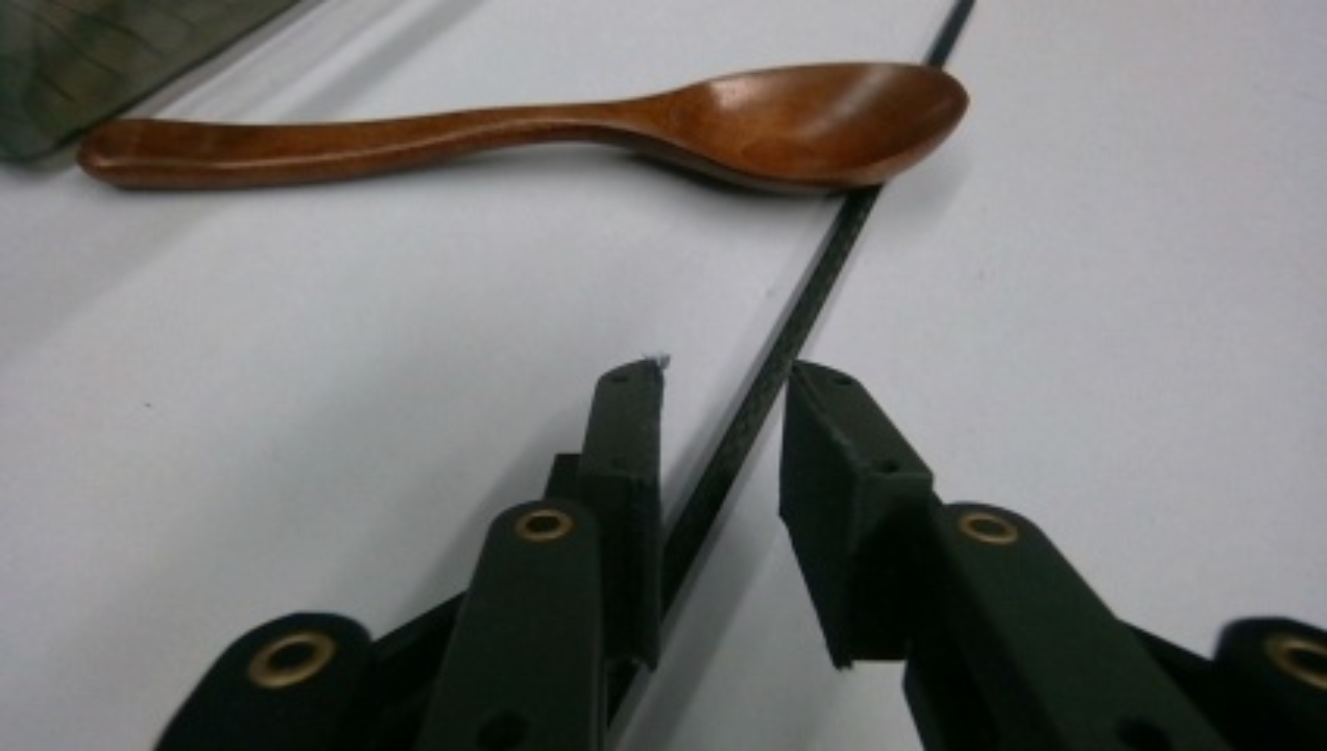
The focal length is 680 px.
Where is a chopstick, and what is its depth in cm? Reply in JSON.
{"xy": [783, 333], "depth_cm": 13.7}
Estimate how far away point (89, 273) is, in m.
0.131
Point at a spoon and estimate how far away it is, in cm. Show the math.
Position in the image: (627, 129)
Endpoints: (101, 128), (956, 128)
Apparent size = 956 − 101 = 855 px
Real size ≈ 17.9 cm
Distance from the camera = focal length × real size / apparent size = 680 × 17.9 / 855 = 14.2 cm
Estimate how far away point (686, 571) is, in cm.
11.4
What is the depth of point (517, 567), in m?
0.063
